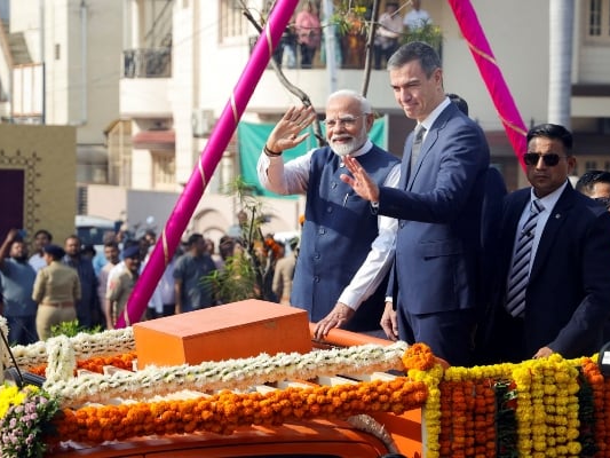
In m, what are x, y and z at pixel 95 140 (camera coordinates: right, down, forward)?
(-6.19, -2.62, 43.26)

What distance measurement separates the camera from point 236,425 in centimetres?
428

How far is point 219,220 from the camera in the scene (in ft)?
97.6

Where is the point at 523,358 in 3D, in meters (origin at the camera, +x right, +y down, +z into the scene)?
(0.86, 0.51, 5.71)

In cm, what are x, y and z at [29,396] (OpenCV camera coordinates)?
(-78, 48, 415)

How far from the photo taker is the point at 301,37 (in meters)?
20.0

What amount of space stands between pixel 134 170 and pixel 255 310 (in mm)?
34379

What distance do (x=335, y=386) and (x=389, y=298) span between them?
1527 mm

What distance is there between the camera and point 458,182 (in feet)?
18.3

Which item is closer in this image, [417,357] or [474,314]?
[417,357]

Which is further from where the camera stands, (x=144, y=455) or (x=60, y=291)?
(x=60, y=291)

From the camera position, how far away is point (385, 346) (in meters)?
4.80

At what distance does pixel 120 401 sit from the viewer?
4.57 metres

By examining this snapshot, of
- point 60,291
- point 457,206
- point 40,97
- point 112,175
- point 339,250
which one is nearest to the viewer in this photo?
point 457,206

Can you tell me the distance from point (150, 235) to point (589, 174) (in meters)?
14.1

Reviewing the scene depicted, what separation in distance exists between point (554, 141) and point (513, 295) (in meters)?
0.62

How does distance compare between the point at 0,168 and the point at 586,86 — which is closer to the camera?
the point at 0,168

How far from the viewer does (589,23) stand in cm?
3049

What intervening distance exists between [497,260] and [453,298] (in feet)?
0.94

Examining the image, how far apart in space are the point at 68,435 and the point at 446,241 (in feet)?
6.81

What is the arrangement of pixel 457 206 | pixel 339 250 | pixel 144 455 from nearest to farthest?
pixel 144 455 → pixel 457 206 → pixel 339 250

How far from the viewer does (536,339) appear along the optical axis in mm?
5569

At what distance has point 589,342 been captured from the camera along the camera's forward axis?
539 cm
